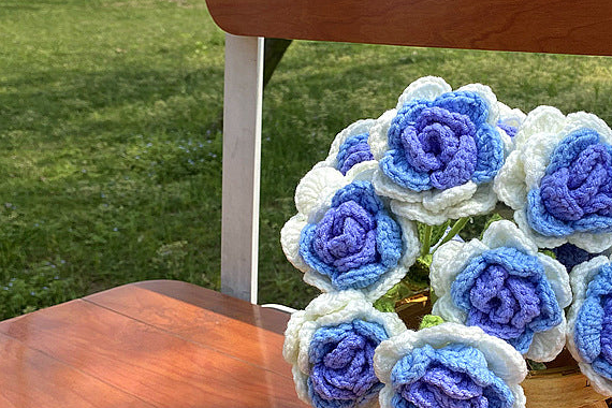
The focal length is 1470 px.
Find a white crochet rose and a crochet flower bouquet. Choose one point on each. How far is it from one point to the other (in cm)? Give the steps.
White crochet rose: at (448, 389), depth ≈ 67.3 cm
Crochet flower bouquet: at (504, 286), depth ≈ 69.2 cm
Gap across the image ≈ 5.5 cm
Depth gap = 69.2 - 67.3 = 1.9 cm
Distance = √(gap across the image² + depth gap²) = √(5.5² + 1.9²) = 5.8 cm
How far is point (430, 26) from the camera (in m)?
1.121
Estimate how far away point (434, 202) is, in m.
0.713
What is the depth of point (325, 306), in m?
0.720
